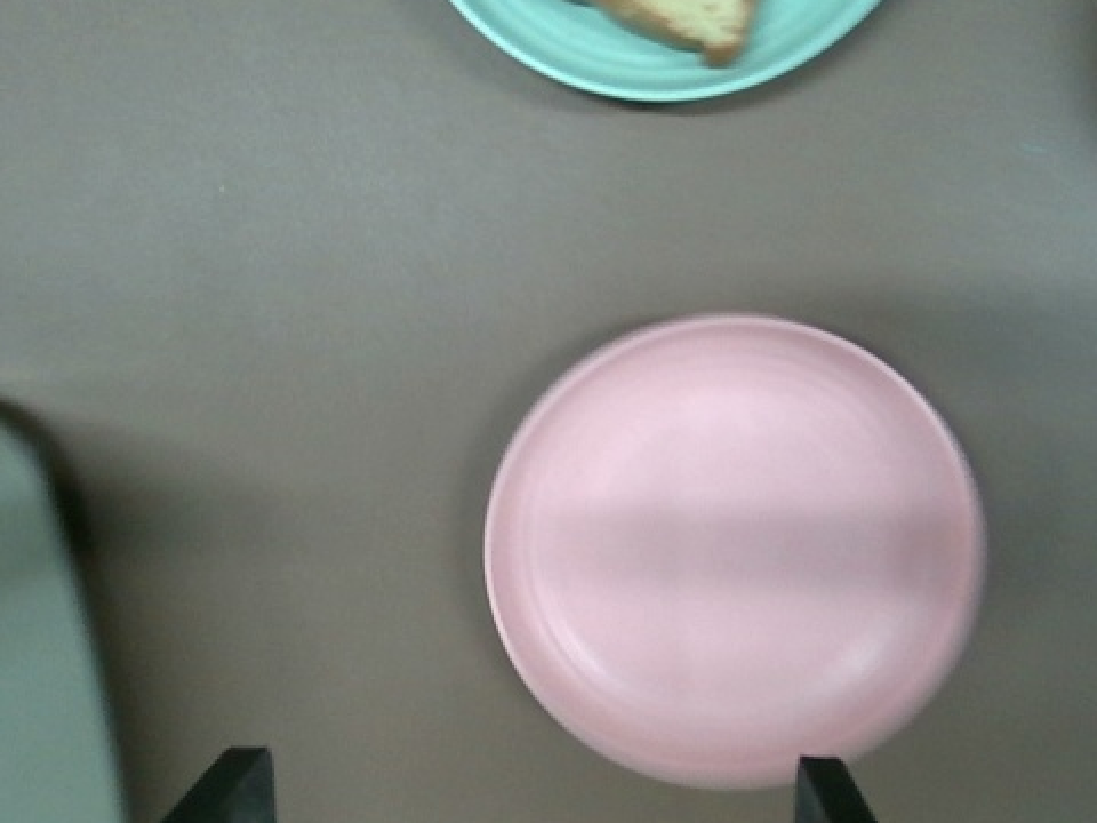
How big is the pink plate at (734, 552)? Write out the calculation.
True size: about 20.7 cm
Edge pixels: (485, 550), (983, 550)
Apparent size = 983 - 485 = 498 px
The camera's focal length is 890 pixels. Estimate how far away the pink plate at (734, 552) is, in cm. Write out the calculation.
Depth = focal length * true size / apparent size = 890 * 20.7 / 498 = 37.0 cm
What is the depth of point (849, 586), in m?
0.379
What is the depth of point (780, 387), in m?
0.360
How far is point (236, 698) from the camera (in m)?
0.410
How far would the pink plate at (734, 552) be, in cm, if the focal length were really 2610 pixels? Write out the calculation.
Depth = focal length * true size / apparent size = 2610 * 20.7 / 498 = 108.5 cm
